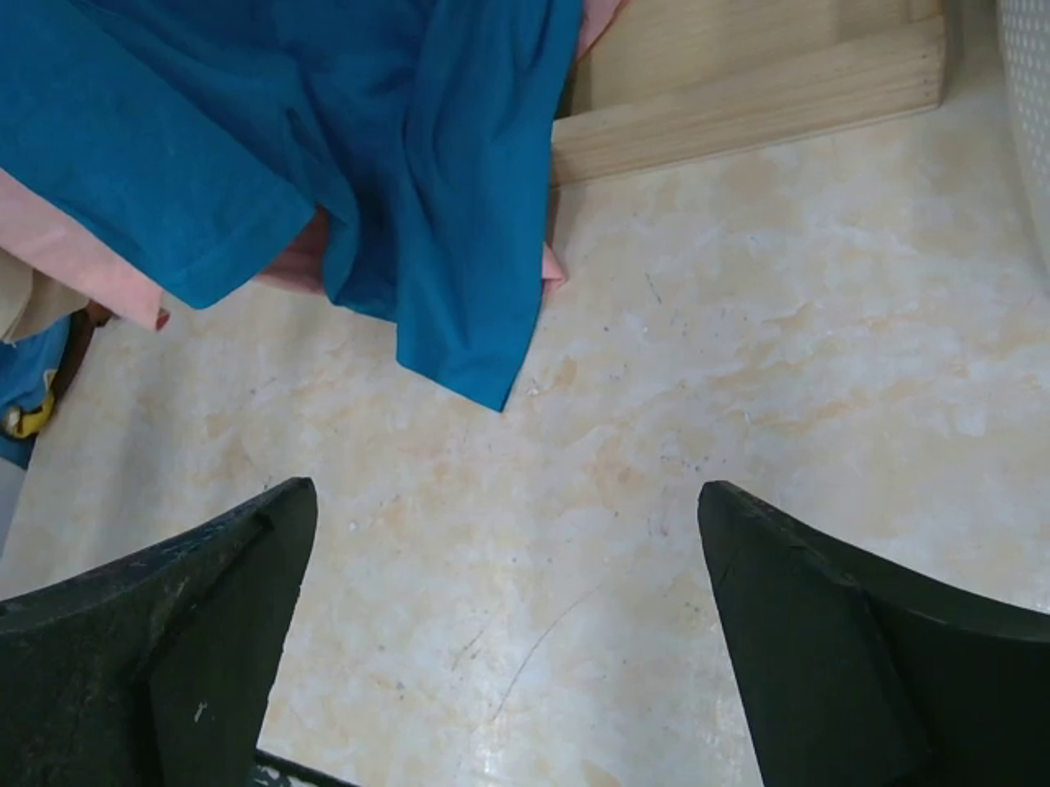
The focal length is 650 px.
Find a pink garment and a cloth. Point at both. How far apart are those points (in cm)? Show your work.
Pink garment: pixel (41, 236), depth ≈ 31.6 cm
Cloth: pixel (187, 127), depth ≈ 26.5 cm
Gap across the image ≈ 10.5 cm
Depth gap = 31.6 - 26.5 = 5.1 cm
Distance = √(gap across the image² + depth gap²) = √(10.5² + 5.1²) = 11.7 cm
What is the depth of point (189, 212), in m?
0.267
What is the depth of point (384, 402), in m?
0.492
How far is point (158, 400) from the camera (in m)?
0.639
